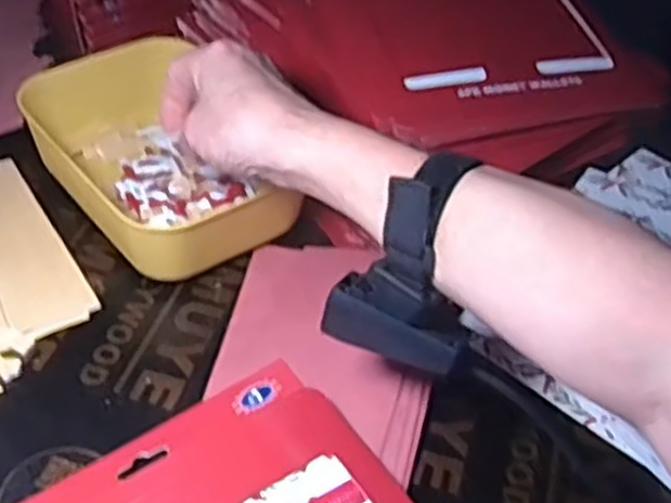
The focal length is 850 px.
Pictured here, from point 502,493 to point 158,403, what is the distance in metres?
0.196

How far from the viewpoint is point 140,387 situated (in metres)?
0.480

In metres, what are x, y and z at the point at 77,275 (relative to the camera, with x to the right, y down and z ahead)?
(-0.162, 0.015, 0.533)

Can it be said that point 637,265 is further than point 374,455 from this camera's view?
No

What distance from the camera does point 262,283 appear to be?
0.542 m

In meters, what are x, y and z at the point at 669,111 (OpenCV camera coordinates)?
(0.339, -0.142, 0.874)

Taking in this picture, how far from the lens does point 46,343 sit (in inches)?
19.56

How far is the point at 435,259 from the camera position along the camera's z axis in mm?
385

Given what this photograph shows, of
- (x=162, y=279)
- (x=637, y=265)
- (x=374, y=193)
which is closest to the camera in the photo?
(x=637, y=265)

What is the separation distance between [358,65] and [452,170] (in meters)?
0.223

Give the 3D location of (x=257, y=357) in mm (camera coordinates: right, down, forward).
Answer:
(-46, 62, 493)

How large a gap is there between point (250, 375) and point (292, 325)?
0.147 feet

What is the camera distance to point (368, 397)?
46.8 cm

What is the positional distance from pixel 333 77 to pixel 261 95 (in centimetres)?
14.2

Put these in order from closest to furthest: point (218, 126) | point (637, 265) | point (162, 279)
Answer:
point (637, 265)
point (218, 126)
point (162, 279)

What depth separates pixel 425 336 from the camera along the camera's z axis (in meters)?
0.399

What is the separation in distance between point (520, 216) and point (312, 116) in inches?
5.10

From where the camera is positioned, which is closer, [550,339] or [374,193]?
[550,339]

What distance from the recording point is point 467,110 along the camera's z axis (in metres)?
0.564

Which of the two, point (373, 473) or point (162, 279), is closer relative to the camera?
point (373, 473)

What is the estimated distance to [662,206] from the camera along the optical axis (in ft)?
1.847

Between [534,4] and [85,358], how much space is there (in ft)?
1.405

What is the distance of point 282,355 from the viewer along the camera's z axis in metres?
0.491
